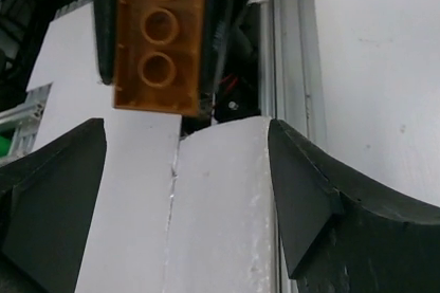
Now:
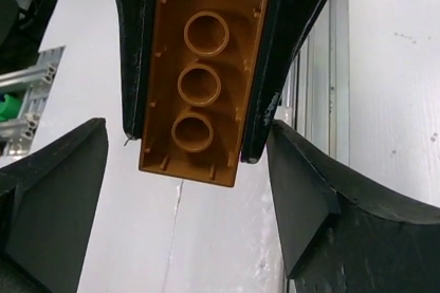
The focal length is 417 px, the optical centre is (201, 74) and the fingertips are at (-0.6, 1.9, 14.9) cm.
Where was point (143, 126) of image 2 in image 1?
[114, 65]
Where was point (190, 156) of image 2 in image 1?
[161, 94]
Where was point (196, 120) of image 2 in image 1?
[159, 57]
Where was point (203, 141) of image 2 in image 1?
[166, 76]
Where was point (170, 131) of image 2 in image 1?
[138, 70]
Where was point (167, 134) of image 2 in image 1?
[136, 74]
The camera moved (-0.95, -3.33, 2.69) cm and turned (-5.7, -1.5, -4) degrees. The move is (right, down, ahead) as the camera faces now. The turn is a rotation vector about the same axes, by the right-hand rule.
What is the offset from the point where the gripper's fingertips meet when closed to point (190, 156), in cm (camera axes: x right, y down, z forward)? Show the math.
Match in image 1: (161, 94)
Lens distortion: small
With the camera's turn undone = (161, 94) rotated by (5.7, 1.5, 4) degrees = (172, 50)
Shift in y = 50 − 156 = -106 px
Pixels from centre = 50 − 74 = -24 px
Depth = (focal length × move down − pixels from centre × move ahead) ÷ shift = (417 × (-3.33) − (-24) × 2.69) ÷ (-106) = (-1388.61 − (-64.56)) ÷ (-106) = -1324.05 ÷ (-106) = 12.5 cm
Right of the camera = (x − centre x) × depth ÷ focal length = (190 − 201) × 12.5 ÷ 417 = -0.3 cm
Down from the camera = (y − centre y) × depth ÷ focal length = (156 − 74) × 12.5 ÷ 417 = 2.5 cm
From the fingertips = (right, down, depth) − fingertips = (-0.3, 2.5, 12.5) − (-0.6, 1.9, 14.9) = (0.3, 0.6, -2.4) cm
Would the fingertips close on that exact spot? maybe
